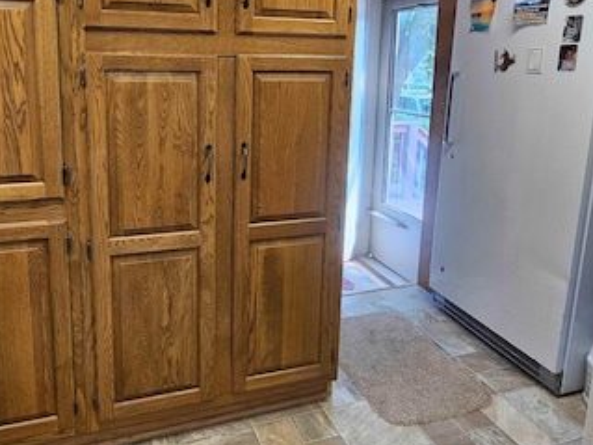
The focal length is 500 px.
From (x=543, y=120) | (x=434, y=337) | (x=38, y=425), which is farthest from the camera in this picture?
(x=434, y=337)

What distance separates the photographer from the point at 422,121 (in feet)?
11.6

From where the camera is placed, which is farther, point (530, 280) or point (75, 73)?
point (530, 280)

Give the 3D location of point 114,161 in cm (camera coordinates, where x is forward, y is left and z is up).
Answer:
(153, 58, 20)

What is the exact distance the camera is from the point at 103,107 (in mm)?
1463

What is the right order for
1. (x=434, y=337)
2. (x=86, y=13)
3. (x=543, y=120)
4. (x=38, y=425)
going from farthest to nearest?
(x=434, y=337), (x=543, y=120), (x=38, y=425), (x=86, y=13)

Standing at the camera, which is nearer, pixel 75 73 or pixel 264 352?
pixel 75 73

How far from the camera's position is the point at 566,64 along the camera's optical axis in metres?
2.05

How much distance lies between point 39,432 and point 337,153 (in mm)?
1380

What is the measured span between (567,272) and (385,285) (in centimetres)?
141

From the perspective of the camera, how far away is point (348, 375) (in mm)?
2410

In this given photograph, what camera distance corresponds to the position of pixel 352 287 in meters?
3.49

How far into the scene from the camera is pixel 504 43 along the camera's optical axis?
7.59 ft

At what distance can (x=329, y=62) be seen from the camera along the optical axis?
173cm

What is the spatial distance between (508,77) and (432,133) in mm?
688

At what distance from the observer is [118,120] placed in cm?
149

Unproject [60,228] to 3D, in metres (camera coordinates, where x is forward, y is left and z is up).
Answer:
(1.53, 0.74, -0.01)

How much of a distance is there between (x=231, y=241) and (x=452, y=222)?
1.47m

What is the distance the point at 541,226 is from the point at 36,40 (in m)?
2.08

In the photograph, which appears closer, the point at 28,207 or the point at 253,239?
the point at 28,207

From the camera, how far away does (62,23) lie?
1352 mm

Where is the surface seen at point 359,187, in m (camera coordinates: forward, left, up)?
(3.91, -0.46, 0.30)

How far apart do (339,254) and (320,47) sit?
0.78m
